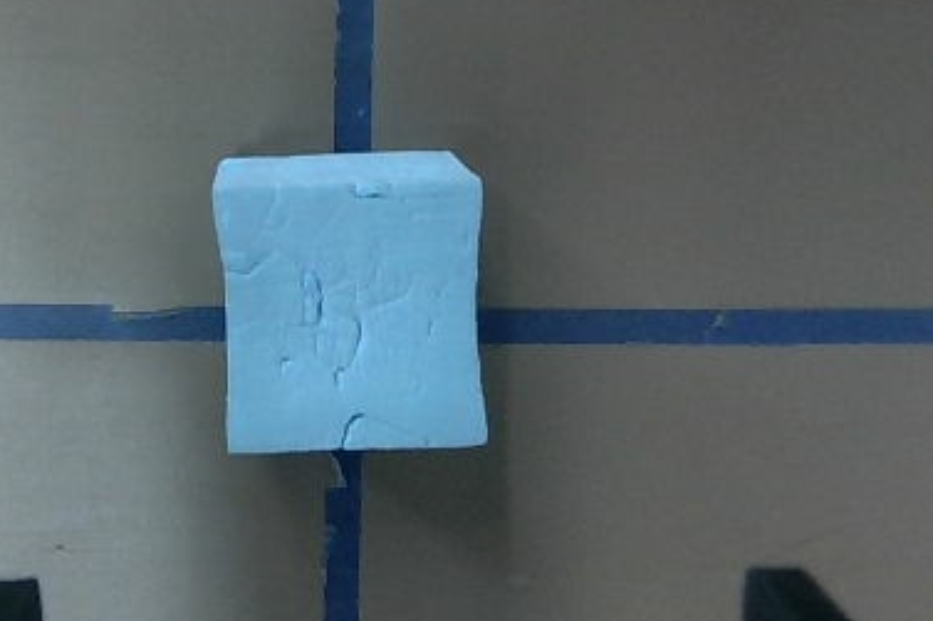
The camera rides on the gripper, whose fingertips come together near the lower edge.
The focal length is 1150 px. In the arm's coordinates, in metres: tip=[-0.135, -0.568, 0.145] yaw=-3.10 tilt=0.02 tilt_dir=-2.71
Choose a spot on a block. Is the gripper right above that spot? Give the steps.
Block: at (347, 251)
Going straight down, the gripper lands at: (349, 410)
Error right in the picture ~ 0.000 m
Error up in the picture ~ 0.035 m
Picture right, in the arm's axes = (cos(yaw), sin(yaw)) = (cos(-3.10), sin(-3.10)) = (-0.999, -0.042)
Picture up, in the arm's axes = (-sin(yaw), cos(yaw)) = (0.042, -0.999)
Move = error right * picture right + error up * picture up = 0.000 * (-0.999, -0.042) + 0.035 * (0.042, -0.999) = (0.001, -0.035) m
Target = tip + move = (-0.135, -0.568) + (0.001, -0.035) = (-0.134, -0.603) m
Distance to move = sqrt(0.001**2 + (-0.035)**2) = 0.035 m
Lined up (within 0.02 m)? 0.035 >= 0.02, so no
